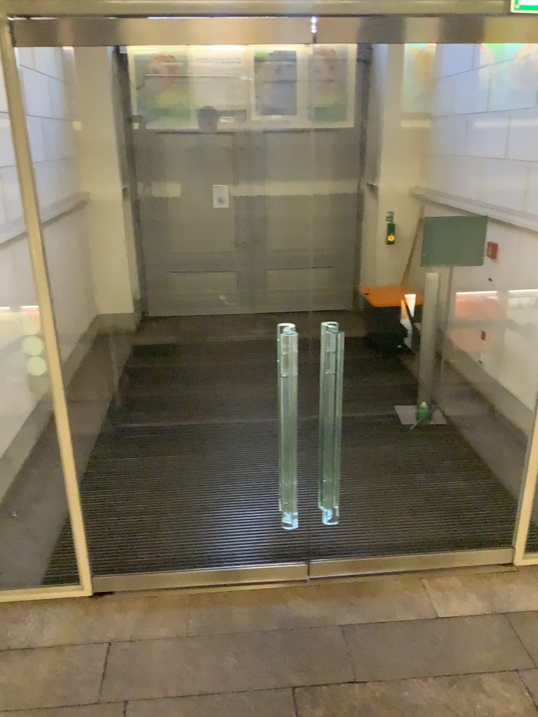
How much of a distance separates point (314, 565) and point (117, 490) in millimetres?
1642

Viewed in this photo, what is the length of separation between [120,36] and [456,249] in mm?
3271

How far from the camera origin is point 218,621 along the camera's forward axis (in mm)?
3182

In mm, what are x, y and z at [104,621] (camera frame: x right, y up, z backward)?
(-879, -1453, -3188)

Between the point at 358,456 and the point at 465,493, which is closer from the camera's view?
the point at 465,493

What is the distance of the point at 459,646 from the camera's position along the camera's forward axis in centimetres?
300

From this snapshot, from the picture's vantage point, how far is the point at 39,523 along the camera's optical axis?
13.1 feet

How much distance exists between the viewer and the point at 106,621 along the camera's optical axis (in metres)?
3.19

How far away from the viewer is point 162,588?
11.2 feet

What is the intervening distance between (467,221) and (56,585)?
3.97 m

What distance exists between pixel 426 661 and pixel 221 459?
2.32 m

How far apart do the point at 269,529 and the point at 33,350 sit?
2400 mm

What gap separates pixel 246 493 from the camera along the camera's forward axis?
4363mm

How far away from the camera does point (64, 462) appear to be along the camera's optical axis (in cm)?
306

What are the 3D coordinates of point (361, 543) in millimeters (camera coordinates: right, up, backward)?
(593, -1222, -3771)

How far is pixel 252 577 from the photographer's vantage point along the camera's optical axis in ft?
11.4

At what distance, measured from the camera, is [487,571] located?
3.50 meters

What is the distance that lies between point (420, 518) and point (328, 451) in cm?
106

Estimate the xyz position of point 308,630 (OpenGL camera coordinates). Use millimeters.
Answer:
(211, -1462, -3111)
